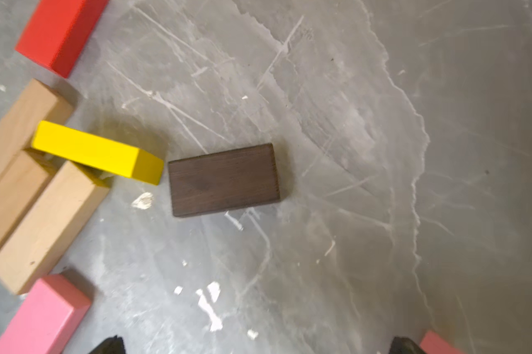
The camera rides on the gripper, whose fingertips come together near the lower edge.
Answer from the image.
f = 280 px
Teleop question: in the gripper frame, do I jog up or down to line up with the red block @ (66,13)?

up

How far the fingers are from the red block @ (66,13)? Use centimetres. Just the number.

21.4

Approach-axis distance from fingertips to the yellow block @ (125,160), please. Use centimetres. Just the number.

7.5

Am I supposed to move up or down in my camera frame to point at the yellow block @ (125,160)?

up

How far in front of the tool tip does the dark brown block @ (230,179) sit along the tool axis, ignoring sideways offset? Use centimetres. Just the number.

7.8

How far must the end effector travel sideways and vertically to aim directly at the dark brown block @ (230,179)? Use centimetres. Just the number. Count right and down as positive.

[-1.2, -2.6]

